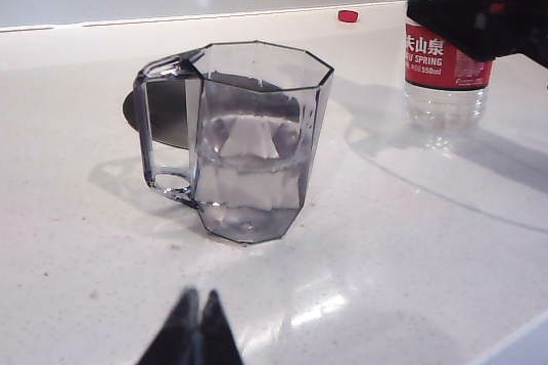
How far is it, along the gripper's heading, from the fingertips to the mug?
A: 5.6 inches
B: 3.0 inches
A

